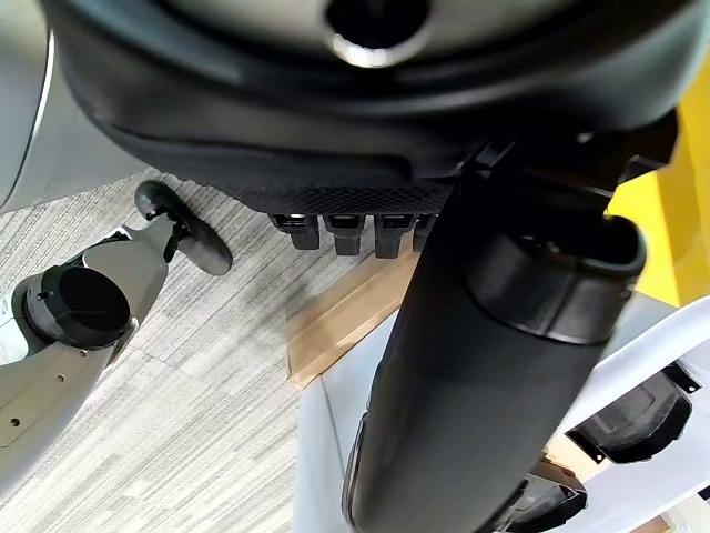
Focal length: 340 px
[request] What's the camera's distance to the spot at (117,382)?
[reply] 70.8 centimetres
[request] Please determine whether the spot at (314,445) is closer to the camera than the spot at (170,443).
[reply] yep
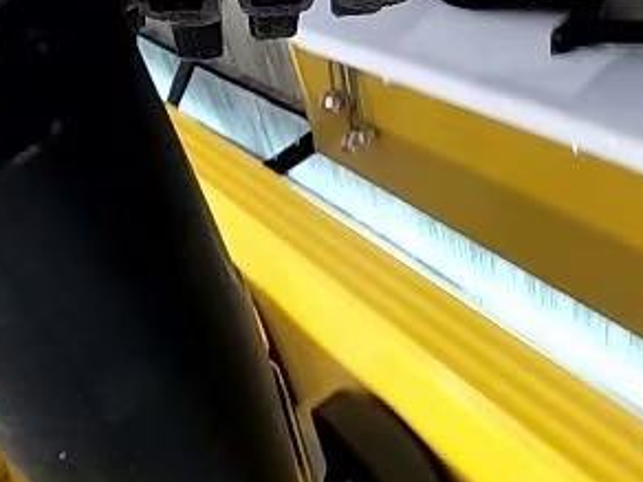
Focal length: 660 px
[request] What's the camera's distance to the spot at (256,392)?
[reply] 8.0 centimetres
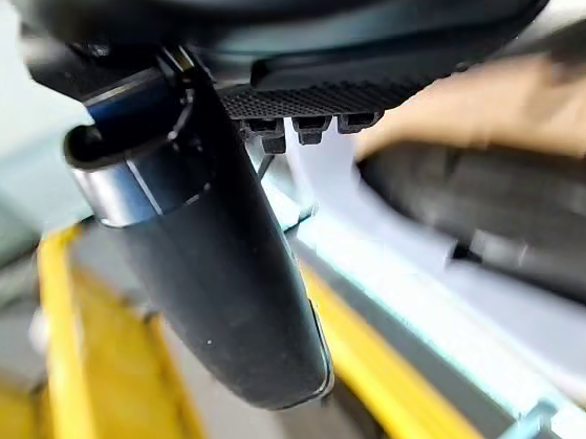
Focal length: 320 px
[request] What's the camera's distance to the spot at (120,27)?
[reply] 4.9 centimetres
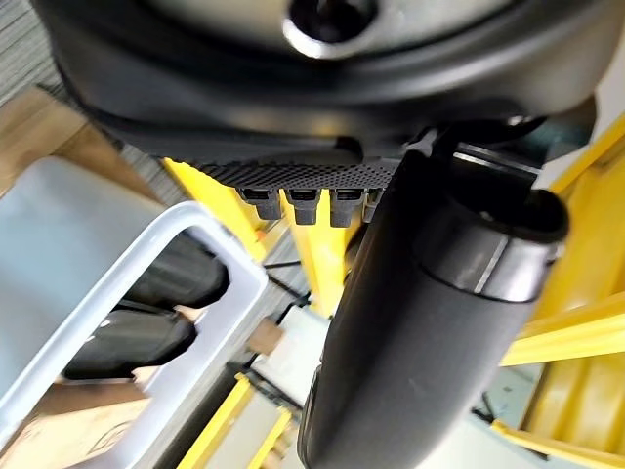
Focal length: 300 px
[request] What's the camera's distance to the spot at (55,117)?
[reply] 52.3 centimetres
